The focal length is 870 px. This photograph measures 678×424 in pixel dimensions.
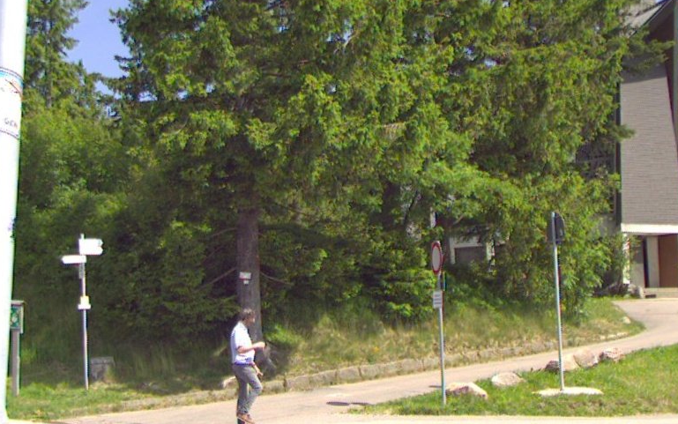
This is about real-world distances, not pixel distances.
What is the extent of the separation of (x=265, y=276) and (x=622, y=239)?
2256 cm

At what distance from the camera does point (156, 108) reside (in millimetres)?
17106

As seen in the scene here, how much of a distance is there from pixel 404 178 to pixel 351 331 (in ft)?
15.3

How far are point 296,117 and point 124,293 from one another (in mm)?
7481

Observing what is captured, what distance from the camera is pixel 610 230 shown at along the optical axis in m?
39.8

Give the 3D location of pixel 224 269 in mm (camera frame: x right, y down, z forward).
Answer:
(-2781, 1320, 20796)

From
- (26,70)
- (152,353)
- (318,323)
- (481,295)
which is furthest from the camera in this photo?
(481,295)

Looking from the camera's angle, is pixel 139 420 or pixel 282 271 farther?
pixel 282 271

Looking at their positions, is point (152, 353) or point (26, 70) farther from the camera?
point (152, 353)

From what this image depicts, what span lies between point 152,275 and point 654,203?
27.8 m

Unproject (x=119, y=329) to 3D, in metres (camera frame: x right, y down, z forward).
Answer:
(-5.42, 2.76, 20.87)

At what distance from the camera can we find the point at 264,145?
1675cm

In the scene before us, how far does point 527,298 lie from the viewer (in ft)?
83.9

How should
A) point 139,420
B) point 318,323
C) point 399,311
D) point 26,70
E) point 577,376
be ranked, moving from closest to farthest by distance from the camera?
point 26,70 → point 139,420 → point 577,376 → point 318,323 → point 399,311

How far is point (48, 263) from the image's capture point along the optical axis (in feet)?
75.7

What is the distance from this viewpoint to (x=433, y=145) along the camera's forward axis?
2282 centimetres

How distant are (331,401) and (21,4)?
48.3 ft

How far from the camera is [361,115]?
16.7 m

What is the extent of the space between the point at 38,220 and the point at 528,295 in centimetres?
1425

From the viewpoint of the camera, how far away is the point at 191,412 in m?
15.0

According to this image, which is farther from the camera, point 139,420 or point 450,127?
point 450,127

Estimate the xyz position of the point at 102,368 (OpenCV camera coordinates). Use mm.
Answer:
(-5157, 3284, 18361)

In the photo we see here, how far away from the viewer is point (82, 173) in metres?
28.0
